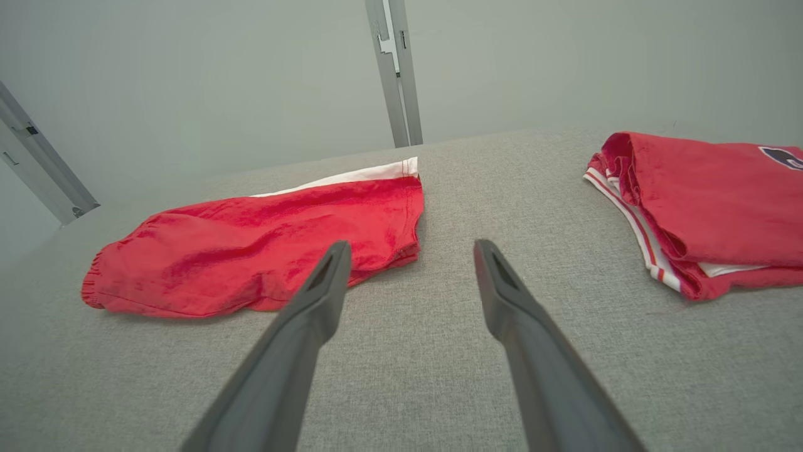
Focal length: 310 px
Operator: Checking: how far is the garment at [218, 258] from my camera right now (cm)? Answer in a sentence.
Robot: Looking through the camera, the garment at [218, 258] is about 27.4 centimetres away.
